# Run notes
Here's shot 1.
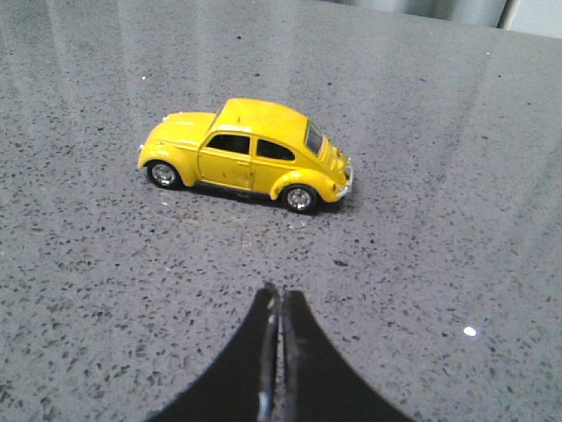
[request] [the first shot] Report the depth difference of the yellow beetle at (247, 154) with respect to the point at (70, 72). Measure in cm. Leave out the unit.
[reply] -11.1
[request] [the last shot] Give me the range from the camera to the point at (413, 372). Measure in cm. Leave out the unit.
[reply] 15.1
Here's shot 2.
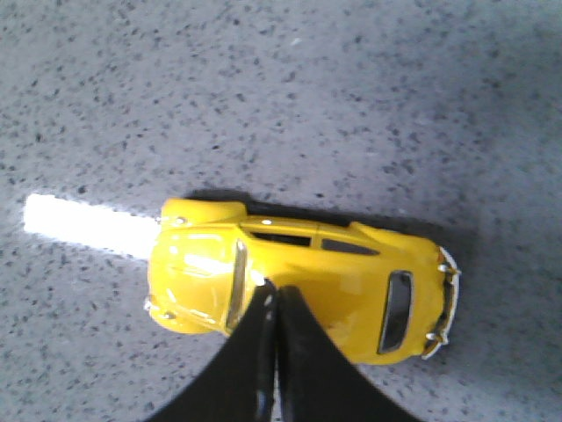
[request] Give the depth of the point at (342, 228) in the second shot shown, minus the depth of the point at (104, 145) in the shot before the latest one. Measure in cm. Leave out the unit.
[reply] -11.6
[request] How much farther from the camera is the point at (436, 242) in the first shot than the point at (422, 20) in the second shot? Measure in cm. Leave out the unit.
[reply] 6.7
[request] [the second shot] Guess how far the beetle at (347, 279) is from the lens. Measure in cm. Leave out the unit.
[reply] 11.9
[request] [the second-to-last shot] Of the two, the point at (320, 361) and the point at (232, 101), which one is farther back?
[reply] point at (232, 101)
